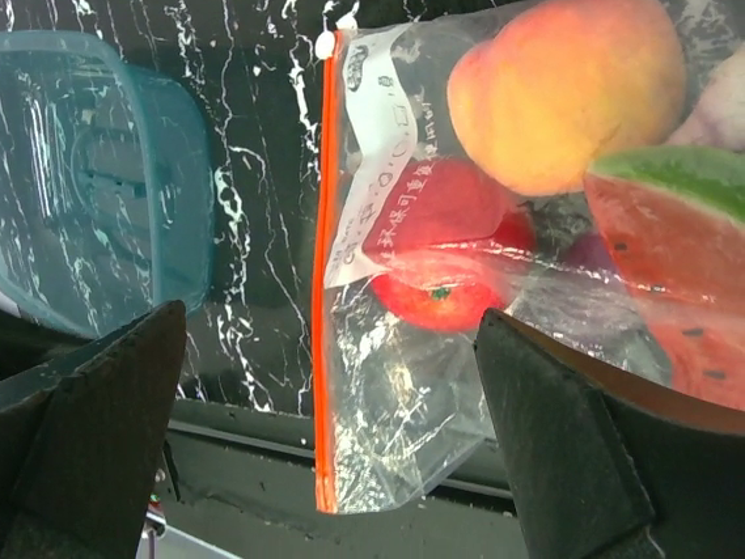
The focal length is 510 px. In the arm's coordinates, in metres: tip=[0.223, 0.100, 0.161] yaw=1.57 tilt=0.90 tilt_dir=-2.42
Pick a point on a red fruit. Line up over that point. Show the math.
Red fruit: pixel (452, 238)
Where the gripper would land: (451, 262)
Error right in the picture ≈ -0.002 m
Error up in the picture ≈ 0.009 m
Picture right, in the arm's axes = (cos(yaw), sin(yaw)) = (cos(1.57), sin(1.57)) = (0.001, 1.000)
Picture up, in the arm's axes = (-sin(yaw), cos(yaw)) = (-1.000, 0.001)
Move = error right × picture right + error up × picture up = -0.002 × (0.001, 1.000) + 0.009 × (-1.000, 0.001) = (-0.009, -0.002) m
New position = tip + move = (0.223, 0.100) + (-0.009, -0.002) = (0.214, 0.098) m
Distance to move = √((-0.009)² + (-0.002)²) = 0.009 m
Lined up already (within 0.02 m)? 0.009 < 0.02, so yes
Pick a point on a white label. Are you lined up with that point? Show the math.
White label: pixel (380, 110)
Where the gripper would land: (451, 262)
Error right in the picture ≈ -0.046 m
Error up in the picture ≈ 0.061 m
Picture right, in the arm's axes = (cos(yaw), sin(yaw)) = (cos(1.57), sin(1.57)) = (0.001, 1.000)
Picture up, in the arm's axes = (-sin(yaw), cos(yaw)) = (-1.000, 0.001)
Move = error right × picture right + error up × picture up = -0.046 × (0.001, 1.000) + 0.061 × (-1.000, 0.001) = (-0.061, -0.046) m
New position = tip + move = (0.223, 0.100) + (-0.061, -0.046) = (0.162, 0.054) m
Distance to move = √((-0.061)² + (-0.046)²) = 0.076 m
Lined up (within 0.02 m)? 0.076 ≥ 0.02, so no
